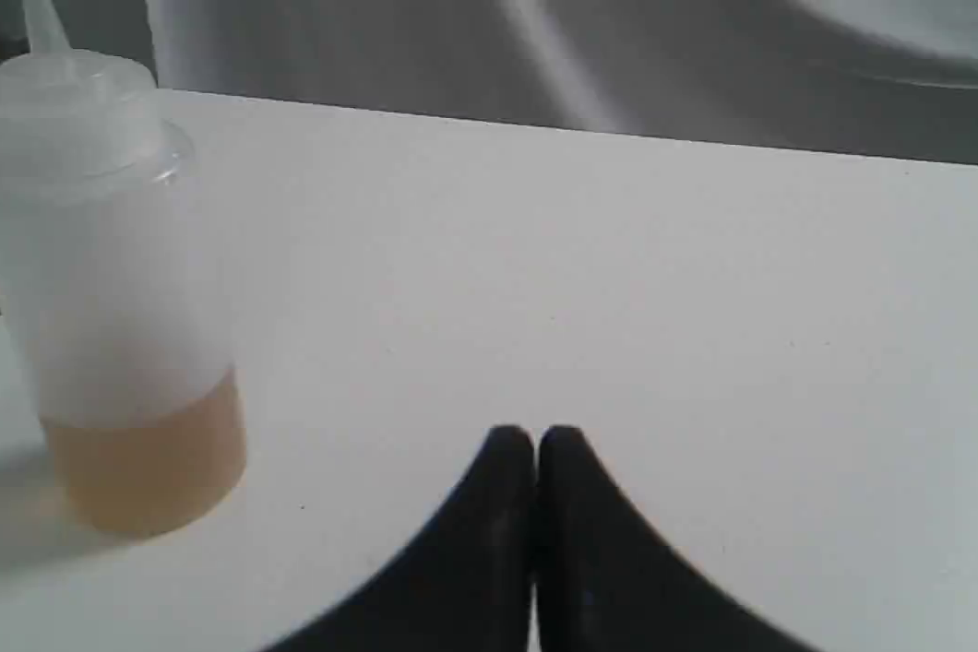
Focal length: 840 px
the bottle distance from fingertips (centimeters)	20.5
